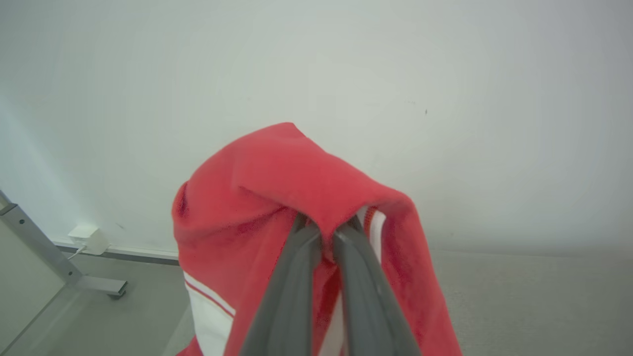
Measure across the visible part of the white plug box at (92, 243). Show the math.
Real size ≈ 10.4 cm
Endpoints: (77, 226), (101, 253)
Size in the image = √((101 − 77)² + (253 − 226)²) = 36 px
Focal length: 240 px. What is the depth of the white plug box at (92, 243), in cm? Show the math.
Depth = focal length × real size / size in the image = 240 × 10.4 / 36 = 69.3 cm
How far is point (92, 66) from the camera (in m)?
0.432
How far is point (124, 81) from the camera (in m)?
0.454
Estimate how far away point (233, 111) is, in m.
0.483
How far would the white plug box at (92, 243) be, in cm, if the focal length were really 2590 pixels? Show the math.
Depth = focal length × real size / size in the image = 2590 × 10.4 / 36 = 748.2 cm
